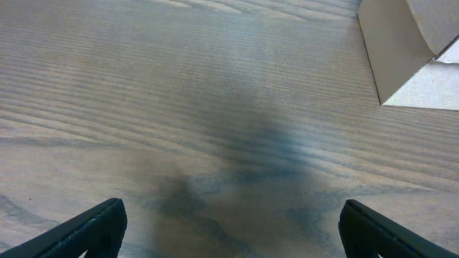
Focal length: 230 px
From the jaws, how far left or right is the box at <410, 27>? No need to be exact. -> right: 14 centimeters
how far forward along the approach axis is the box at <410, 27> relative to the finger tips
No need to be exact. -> 13 centimeters
